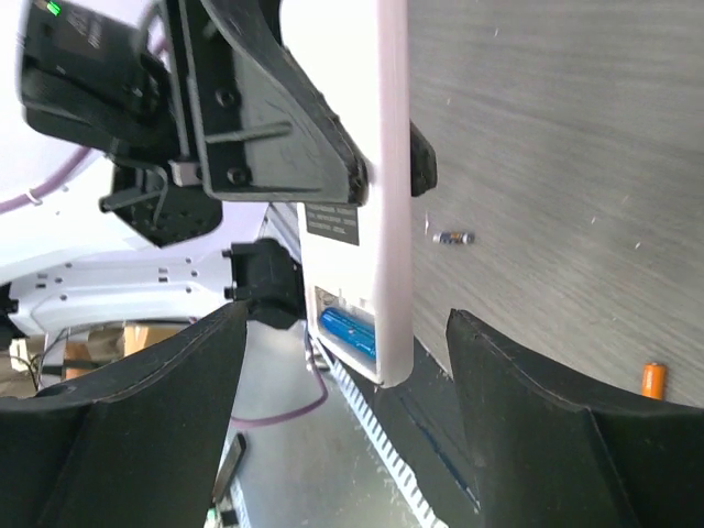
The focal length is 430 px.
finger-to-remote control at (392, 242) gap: 3.5 centimeters
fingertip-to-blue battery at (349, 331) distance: 1.1 centimeters
